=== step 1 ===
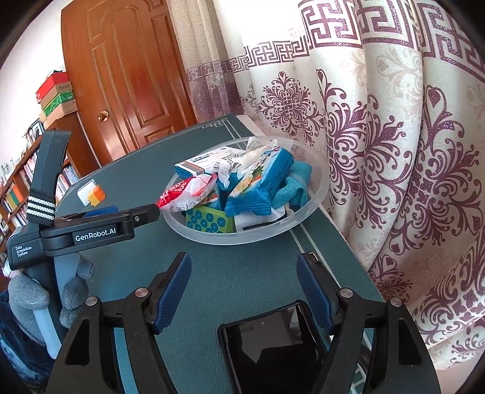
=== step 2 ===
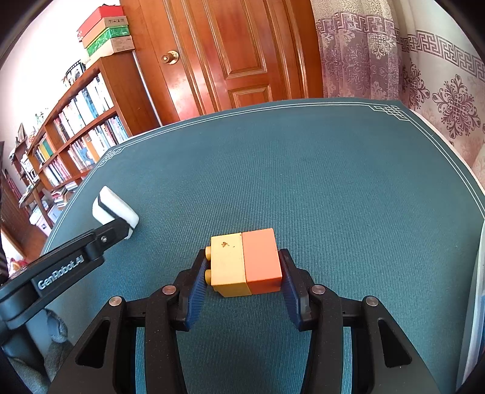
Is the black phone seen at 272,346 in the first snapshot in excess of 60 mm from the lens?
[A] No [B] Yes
[B]
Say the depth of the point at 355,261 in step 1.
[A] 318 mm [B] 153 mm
[B]
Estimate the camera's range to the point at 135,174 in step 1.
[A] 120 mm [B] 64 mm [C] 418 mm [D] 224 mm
[C]
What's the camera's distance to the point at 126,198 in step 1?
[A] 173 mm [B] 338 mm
[B]
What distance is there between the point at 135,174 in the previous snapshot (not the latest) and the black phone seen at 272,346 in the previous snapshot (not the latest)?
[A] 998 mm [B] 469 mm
[B]
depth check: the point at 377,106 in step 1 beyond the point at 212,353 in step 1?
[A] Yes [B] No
[B]
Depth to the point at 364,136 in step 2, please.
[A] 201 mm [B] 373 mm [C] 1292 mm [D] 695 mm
[A]
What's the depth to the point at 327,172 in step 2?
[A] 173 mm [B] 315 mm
[A]
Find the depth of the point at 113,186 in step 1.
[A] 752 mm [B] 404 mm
[B]
